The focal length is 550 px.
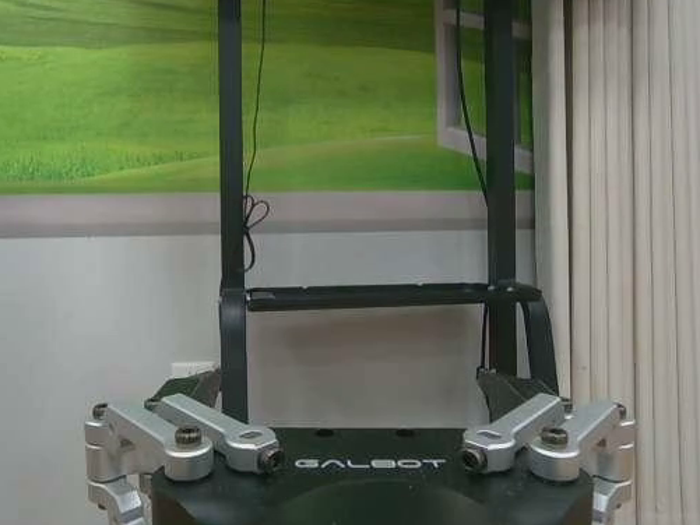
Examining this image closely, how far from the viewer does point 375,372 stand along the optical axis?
1.144 metres

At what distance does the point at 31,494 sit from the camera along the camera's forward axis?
1041 mm

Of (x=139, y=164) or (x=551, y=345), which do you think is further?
(x=139, y=164)

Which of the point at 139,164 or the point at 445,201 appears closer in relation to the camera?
the point at 139,164

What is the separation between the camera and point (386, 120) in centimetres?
112.8

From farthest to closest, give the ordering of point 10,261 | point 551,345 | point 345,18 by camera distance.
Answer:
point 345,18, point 10,261, point 551,345

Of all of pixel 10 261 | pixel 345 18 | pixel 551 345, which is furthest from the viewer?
pixel 345 18

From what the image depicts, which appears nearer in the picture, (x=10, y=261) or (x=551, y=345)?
(x=551, y=345)

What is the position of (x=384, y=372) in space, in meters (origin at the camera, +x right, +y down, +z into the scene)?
(0.072, 0.228, 1.148)

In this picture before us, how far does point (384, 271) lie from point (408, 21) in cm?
52.1

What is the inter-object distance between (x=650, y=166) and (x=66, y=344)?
1.184 m

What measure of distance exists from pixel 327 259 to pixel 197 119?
38.0cm

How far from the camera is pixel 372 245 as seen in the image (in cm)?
113.4

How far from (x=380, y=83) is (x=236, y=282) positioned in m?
0.513

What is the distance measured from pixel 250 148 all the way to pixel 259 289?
0.287m

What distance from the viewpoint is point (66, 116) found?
1024 millimetres

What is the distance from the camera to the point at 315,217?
111.2 cm

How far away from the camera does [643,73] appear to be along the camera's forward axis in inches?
42.02

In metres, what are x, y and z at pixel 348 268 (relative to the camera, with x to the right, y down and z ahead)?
(-0.003, 0.012, 1.128)

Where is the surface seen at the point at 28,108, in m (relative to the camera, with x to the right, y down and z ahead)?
(-0.616, -0.297, 1.012)

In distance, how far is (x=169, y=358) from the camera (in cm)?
107.4

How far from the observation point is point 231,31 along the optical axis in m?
0.935

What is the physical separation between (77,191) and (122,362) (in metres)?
0.345
